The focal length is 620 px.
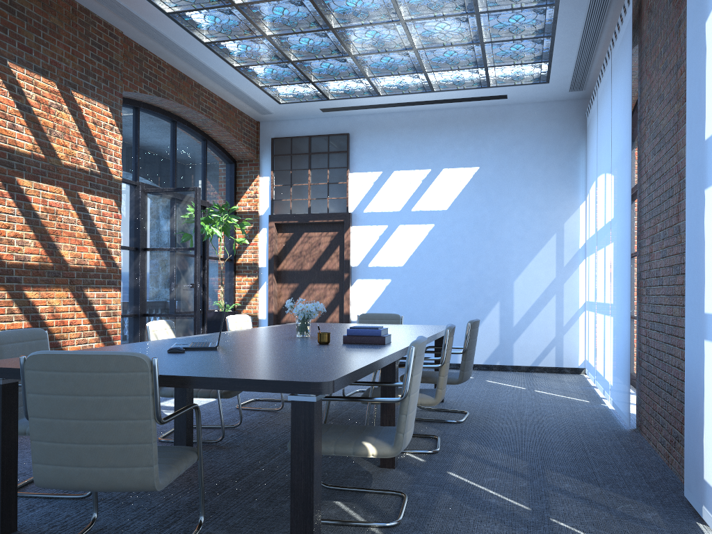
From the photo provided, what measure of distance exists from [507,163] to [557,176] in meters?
0.75

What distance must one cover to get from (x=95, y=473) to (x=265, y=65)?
6.42 m

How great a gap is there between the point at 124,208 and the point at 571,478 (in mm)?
6001

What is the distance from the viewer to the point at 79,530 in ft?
9.77

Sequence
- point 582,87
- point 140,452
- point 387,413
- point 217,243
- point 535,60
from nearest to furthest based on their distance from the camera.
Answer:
point 140,452, point 387,413, point 535,60, point 582,87, point 217,243

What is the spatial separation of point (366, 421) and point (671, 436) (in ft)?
6.73

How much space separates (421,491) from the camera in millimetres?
3589

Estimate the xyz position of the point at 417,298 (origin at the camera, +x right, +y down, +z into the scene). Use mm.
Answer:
(956, 109, 9577)

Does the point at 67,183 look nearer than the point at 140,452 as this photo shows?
No

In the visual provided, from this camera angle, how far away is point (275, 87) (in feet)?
28.1

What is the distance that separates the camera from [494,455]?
173 inches

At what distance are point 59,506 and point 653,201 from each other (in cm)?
448

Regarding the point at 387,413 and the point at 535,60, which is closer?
the point at 387,413

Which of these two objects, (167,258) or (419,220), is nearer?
(167,258)

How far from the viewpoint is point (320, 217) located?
9898 mm

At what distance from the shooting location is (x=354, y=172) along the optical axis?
9.85m

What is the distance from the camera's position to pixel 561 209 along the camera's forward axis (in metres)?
9.02

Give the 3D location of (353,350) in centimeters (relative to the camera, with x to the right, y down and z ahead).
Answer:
(-1, 35, 373)

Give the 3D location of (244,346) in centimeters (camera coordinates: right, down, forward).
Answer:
(-71, 35, 392)

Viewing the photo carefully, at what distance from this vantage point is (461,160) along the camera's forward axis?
370 inches

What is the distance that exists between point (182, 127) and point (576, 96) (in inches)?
223

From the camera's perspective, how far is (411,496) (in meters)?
3.51

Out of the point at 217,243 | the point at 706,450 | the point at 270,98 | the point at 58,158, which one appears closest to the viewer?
the point at 706,450
